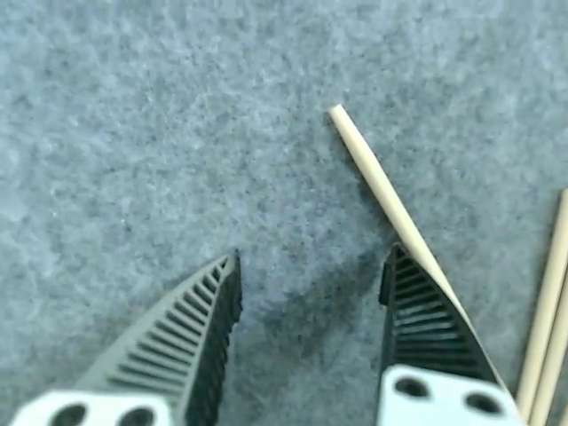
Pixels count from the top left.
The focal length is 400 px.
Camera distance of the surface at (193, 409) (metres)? 0.094 metres.
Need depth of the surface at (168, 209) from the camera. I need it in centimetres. 12.0 centimetres.
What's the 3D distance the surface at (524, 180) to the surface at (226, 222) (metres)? 0.107 metres.
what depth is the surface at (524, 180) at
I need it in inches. 5.7 inches.
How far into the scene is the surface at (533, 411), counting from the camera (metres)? 0.160 metres.
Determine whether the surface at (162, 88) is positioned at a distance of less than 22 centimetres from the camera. Yes.
